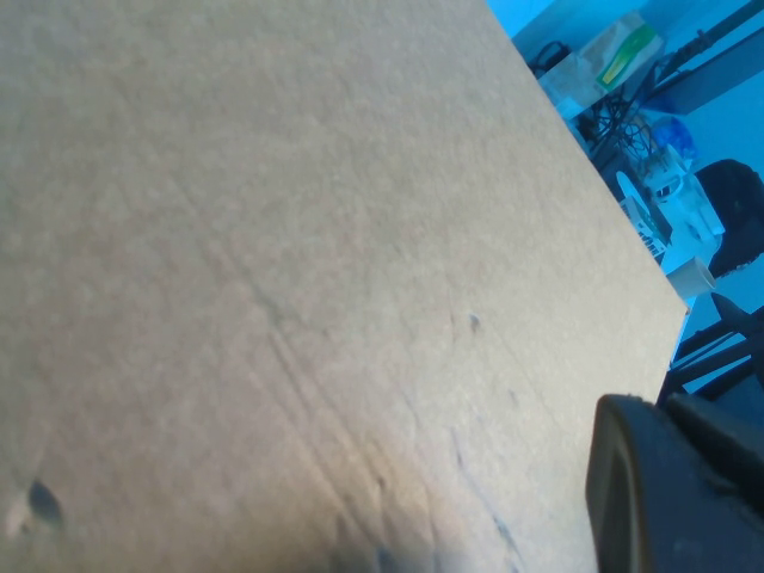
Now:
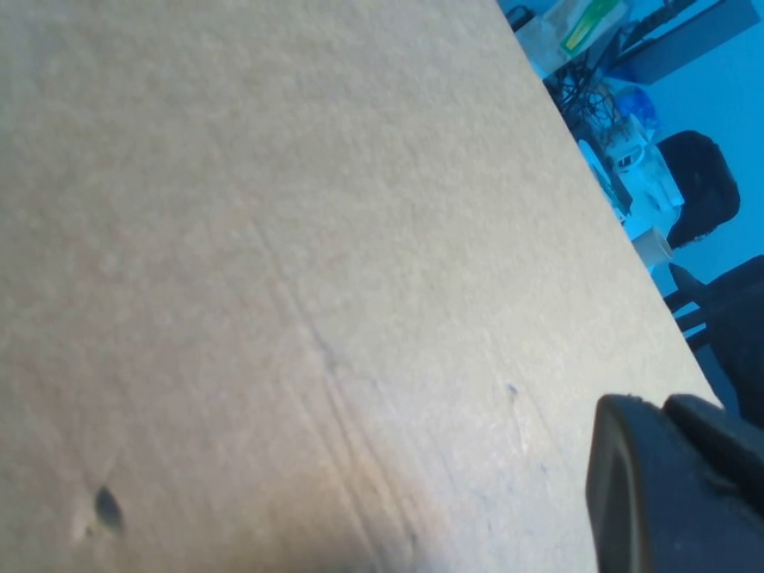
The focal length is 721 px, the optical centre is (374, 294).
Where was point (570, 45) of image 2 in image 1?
[606, 80]
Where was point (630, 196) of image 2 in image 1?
[670, 226]
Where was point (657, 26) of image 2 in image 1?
[691, 57]
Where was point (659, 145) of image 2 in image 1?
[698, 174]
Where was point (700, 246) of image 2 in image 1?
[742, 275]
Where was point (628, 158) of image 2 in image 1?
[667, 188]
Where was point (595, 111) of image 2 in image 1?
[631, 142]
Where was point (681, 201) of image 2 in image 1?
[721, 230]
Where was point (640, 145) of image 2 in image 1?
[678, 175]
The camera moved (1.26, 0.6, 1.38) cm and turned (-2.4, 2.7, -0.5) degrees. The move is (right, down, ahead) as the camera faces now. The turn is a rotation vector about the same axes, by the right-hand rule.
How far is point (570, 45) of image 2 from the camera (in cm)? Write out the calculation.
Same point in image 1: (606, 80)
Lens distortion: small
Without the rotation = (606, 80) rotated by (2.4, -2.7, 0.5) degrees = (574, 52)
Shift in y = 52 − 45 = 7 px, too small to triangulate
Depth ≈ 137.4 cm
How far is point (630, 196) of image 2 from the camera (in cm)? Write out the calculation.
Same point in image 1: (670, 226)
Lens distortion: small
Without the rotation = (670, 226) rotated by (2.4, -2.7, 0.5) degrees = (633, 199)
Shift in x = 633 − 630 = 3 px, too small to triangulate
Depth ≈ 192.1 cm
